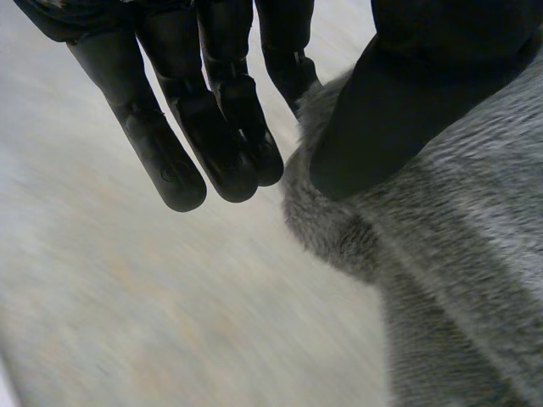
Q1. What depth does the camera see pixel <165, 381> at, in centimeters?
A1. 51.8 centimeters

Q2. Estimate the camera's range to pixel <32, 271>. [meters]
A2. 0.568 meters

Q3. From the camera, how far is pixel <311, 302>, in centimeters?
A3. 55.2 centimeters

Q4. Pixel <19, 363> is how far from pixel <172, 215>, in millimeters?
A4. 330 millimeters

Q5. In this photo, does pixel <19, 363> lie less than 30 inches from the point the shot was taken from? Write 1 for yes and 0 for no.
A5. 1

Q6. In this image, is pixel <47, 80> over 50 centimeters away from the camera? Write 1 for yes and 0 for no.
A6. 1

